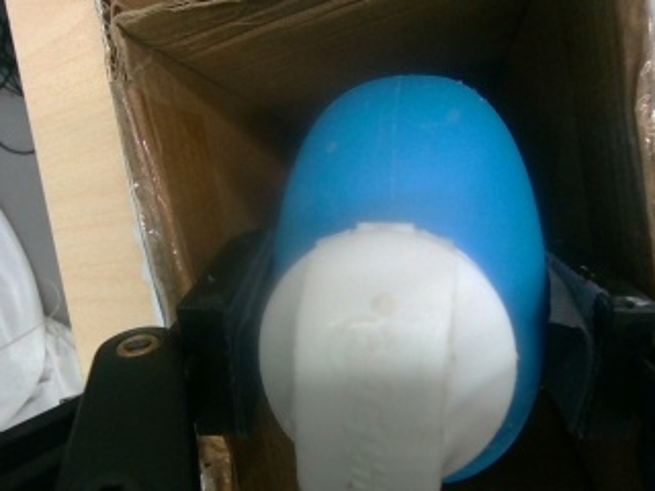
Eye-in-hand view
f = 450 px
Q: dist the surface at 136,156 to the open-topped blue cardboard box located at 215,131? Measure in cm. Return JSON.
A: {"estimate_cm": 3.2}
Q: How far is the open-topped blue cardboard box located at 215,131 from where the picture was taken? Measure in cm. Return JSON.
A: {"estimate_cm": 12.4}
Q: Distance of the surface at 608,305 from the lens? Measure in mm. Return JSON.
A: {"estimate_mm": 68}
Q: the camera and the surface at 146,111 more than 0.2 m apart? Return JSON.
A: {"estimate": false}
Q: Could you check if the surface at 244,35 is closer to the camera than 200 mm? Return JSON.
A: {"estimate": true}
